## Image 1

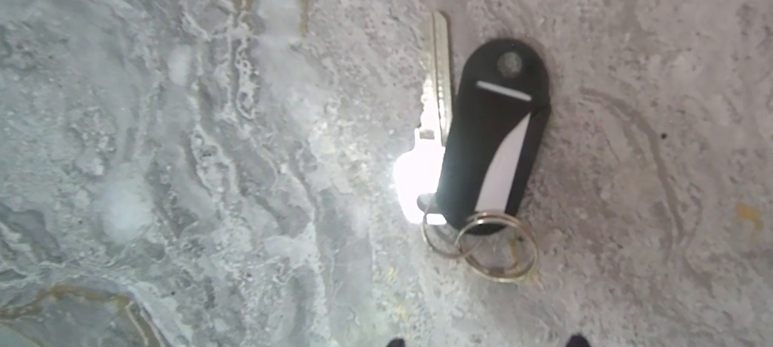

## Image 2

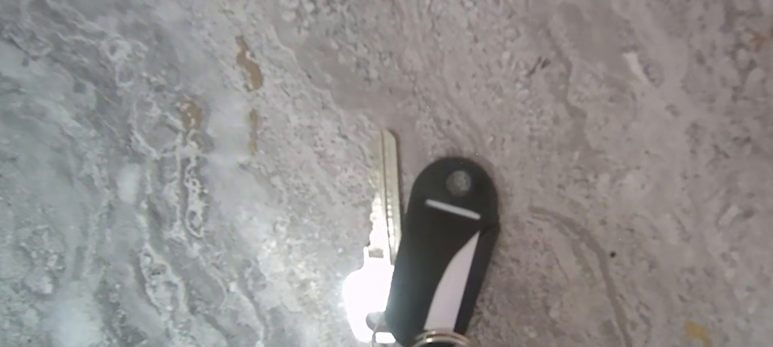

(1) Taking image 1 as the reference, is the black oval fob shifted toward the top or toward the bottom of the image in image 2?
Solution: toward the bottom
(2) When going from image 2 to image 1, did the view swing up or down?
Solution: down
